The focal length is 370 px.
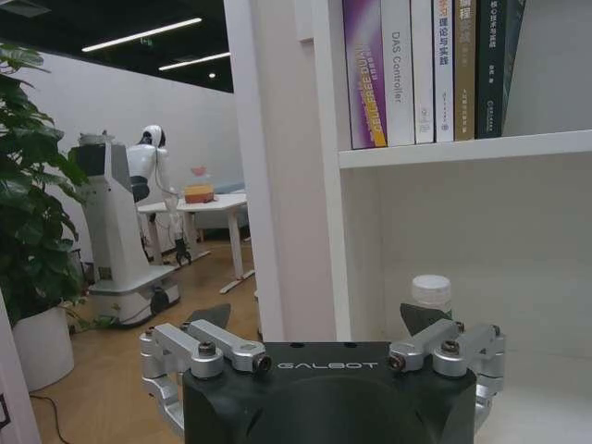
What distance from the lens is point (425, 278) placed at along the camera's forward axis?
1.280ft

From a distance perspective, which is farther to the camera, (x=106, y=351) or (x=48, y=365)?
(x=106, y=351)

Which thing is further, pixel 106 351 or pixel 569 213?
pixel 106 351

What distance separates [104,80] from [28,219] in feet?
9.658

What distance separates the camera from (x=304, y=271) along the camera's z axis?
2.356 ft

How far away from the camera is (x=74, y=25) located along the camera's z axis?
5.851m

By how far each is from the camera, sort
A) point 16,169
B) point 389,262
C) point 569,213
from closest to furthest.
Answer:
point 569,213, point 389,262, point 16,169

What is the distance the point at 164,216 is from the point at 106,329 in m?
1.394

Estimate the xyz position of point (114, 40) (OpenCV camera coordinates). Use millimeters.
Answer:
(-2994, -3054, 5915)

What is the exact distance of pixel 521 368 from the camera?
54.1 cm

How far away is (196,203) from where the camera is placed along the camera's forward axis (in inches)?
127.44

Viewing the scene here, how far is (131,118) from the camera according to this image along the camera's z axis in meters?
4.256

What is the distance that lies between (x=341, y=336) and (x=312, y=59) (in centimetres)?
45.9

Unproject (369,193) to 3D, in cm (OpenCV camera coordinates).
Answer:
(10.9, -4.9, 54.4)

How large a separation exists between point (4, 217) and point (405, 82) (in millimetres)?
1966

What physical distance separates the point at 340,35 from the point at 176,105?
190.73 inches

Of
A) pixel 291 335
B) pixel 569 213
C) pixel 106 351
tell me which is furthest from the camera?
pixel 106 351

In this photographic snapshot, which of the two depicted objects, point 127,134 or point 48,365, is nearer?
point 48,365

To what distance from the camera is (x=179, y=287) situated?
3260mm

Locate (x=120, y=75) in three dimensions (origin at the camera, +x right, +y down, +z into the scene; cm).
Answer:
(-201.1, -172.5, 412.3)

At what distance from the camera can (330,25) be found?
368mm

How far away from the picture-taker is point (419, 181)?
23.14 inches

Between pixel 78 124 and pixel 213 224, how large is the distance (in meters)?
1.942
